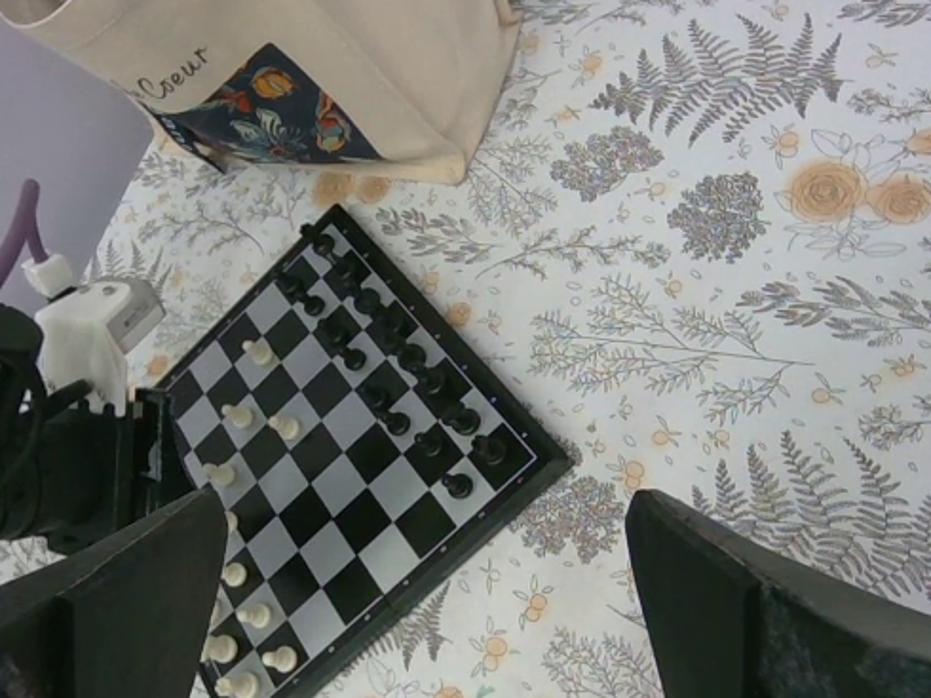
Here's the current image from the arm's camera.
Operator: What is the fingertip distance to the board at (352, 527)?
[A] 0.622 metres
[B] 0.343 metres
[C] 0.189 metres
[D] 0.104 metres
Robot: [B] 0.343 metres
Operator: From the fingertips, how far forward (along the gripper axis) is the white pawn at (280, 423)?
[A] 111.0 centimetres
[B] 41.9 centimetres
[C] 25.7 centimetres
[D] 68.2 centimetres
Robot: [C] 25.7 centimetres
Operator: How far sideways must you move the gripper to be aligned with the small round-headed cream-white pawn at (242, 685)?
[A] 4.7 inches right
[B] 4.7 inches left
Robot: [B] 4.7 inches left
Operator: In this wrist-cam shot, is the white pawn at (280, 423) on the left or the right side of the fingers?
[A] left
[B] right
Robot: [A] left
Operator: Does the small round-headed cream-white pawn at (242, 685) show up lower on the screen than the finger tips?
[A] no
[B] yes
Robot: [B] yes
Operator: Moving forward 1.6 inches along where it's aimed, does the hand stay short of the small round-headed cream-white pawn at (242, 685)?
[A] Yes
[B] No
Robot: [A] Yes
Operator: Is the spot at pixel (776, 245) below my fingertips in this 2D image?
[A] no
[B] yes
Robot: [A] no
